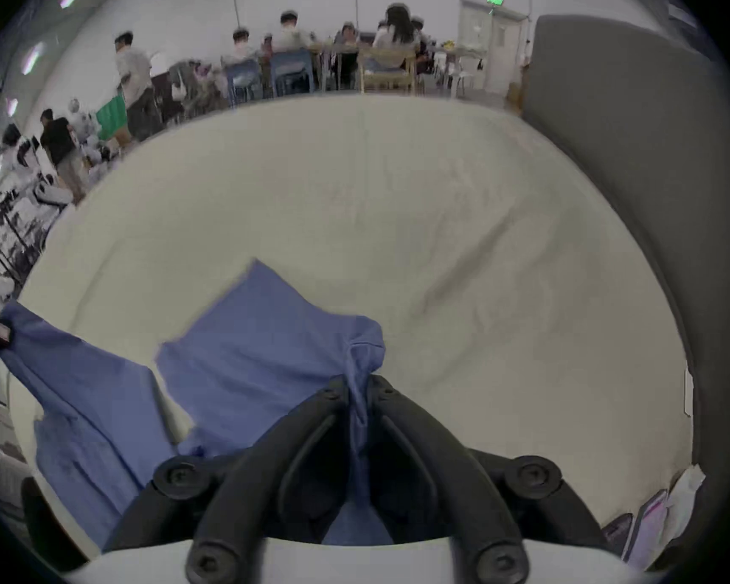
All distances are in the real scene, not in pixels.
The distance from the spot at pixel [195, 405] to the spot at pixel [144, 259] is 300 millimeters.
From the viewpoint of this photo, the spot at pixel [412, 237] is 284 millimeters away.
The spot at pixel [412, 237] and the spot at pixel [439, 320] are 113 millimeters apart.
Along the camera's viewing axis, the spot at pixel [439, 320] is 223 millimeters out.
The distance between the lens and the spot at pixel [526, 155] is 452 millimeters.
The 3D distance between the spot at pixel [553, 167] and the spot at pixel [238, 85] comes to 3573 millimeters.
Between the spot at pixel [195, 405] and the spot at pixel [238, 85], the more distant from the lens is the spot at pixel [238, 85].
